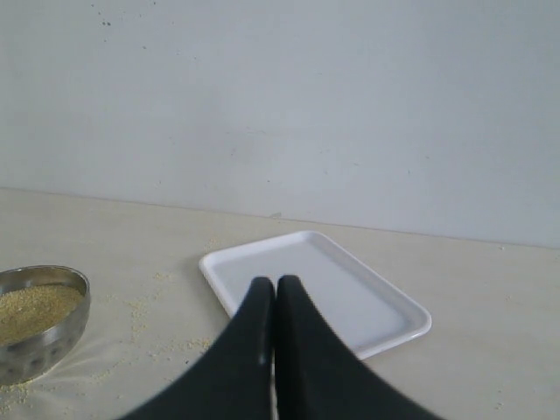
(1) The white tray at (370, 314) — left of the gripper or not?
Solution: No
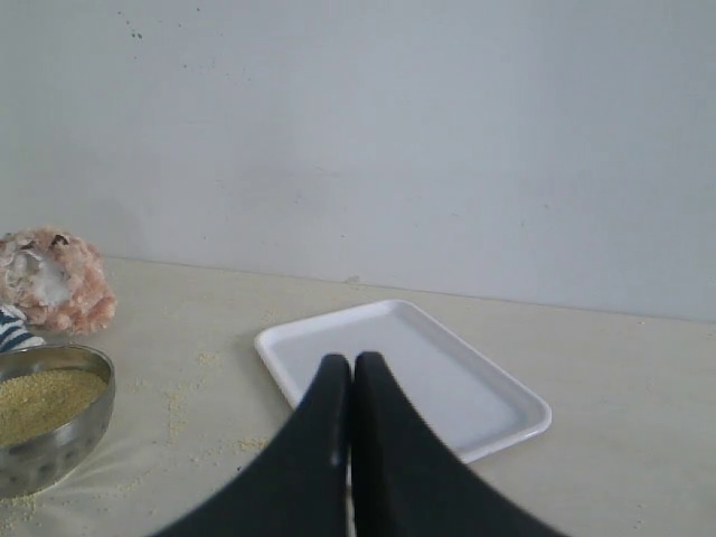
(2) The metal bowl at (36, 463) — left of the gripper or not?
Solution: Yes
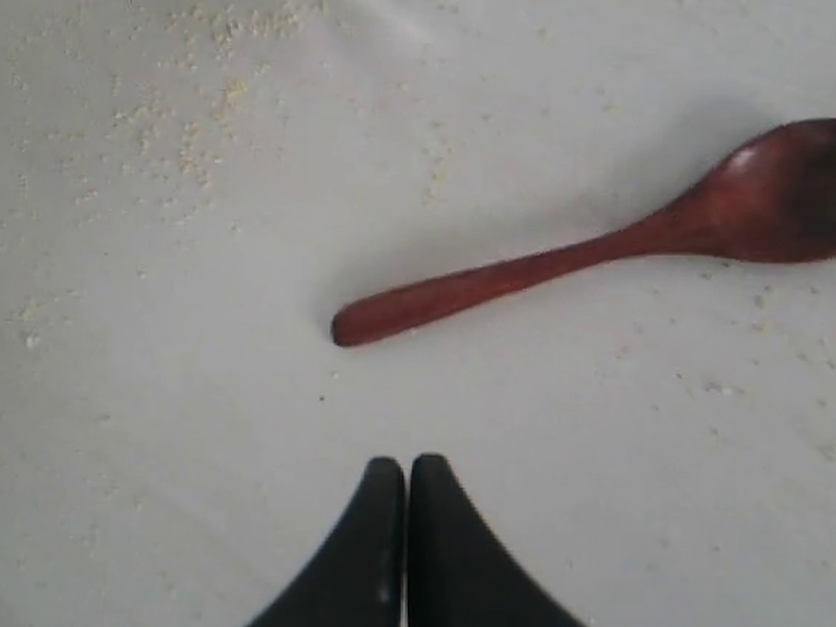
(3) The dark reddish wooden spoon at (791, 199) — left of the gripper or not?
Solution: No
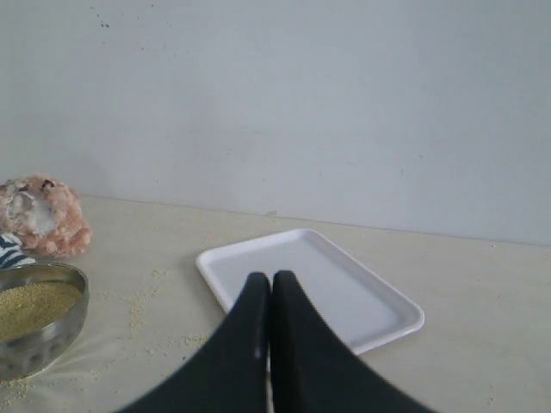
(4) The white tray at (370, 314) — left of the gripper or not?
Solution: No
